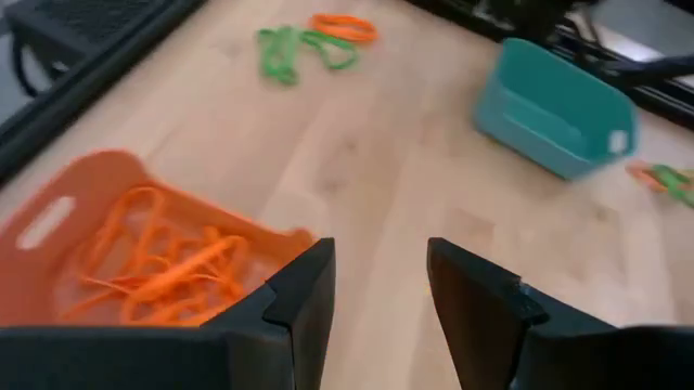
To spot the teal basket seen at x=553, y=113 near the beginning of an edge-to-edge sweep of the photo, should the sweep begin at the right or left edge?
right
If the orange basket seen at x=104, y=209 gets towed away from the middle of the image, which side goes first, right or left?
left
